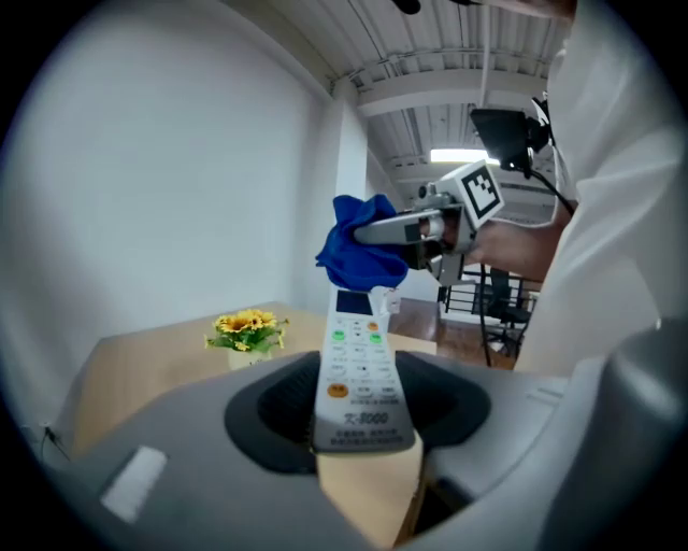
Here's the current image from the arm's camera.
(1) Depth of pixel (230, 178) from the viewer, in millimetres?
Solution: about 687 millimetres
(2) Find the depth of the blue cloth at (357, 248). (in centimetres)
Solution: about 19 centimetres
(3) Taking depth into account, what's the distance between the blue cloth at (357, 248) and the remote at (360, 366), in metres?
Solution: about 0.13 metres
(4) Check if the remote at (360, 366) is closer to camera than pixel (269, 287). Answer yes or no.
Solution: yes
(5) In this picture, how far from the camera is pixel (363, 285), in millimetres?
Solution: about 192 millimetres
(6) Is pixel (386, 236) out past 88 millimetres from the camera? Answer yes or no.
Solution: yes
